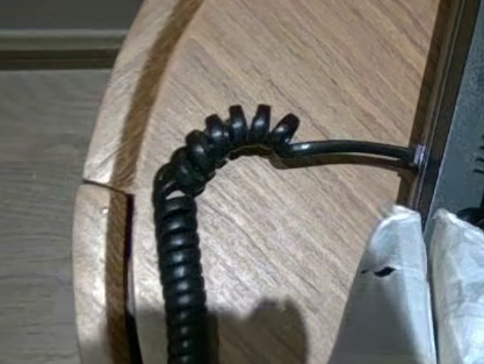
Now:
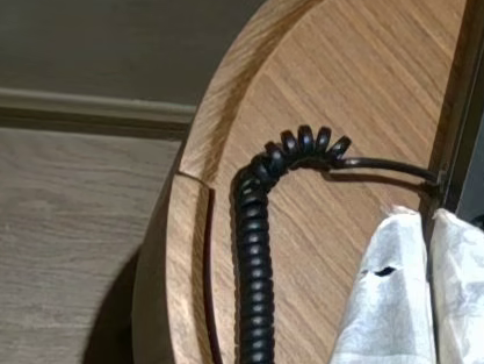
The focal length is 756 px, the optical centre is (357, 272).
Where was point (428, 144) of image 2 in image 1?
[411, 106]
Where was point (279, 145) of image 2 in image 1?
[202, 136]
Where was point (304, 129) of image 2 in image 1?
[236, 111]
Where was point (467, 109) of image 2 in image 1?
[448, 64]
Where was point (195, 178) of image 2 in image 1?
[104, 185]
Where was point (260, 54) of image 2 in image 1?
[183, 11]
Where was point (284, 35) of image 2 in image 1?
out of view
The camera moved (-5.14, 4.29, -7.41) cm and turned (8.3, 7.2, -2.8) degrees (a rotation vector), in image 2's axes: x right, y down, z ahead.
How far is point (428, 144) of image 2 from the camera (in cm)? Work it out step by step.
Match in image 1: (411, 106)
Lens distortion: small
Corrected for the turn = (411, 106) rotated by (-8.3, -7.2, 2.8) degrees = (321, 219)
Parallax in x = 321 − 428 = -107 px
Pixels from centre = 321 − 357 = -36 px
Depth = (focal length × move right − pixels from centre × move ahead) ÷ parallax = (756 × (-5.14) − (-36) × (-7.41)) ÷ (-107) = (-3885.84 − 266.76) ÷ (-107) = -4152.6 ÷ (-107) = 38.8 cm
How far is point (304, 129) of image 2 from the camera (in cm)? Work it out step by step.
Match in image 1: (236, 111)
Lens distortion: small
Corrected for the turn = (236, 111) rotated by (-8.3, -7.2, 2.8) degrees = (145, 212)
Parallax in x = 145 − 304 = -159 px
Pixels from centre = 145 − 357 = -212 px
Depth = (focal length × move right − pixels from centre × move ahead) ÷ parallax = (756 × (-5.14) − (-212) × (-7.41)) ÷ (-159) = (-3885.84 − 1570.92) ÷ (-159) = -5456.76 ÷ (-159) = 34.3 cm
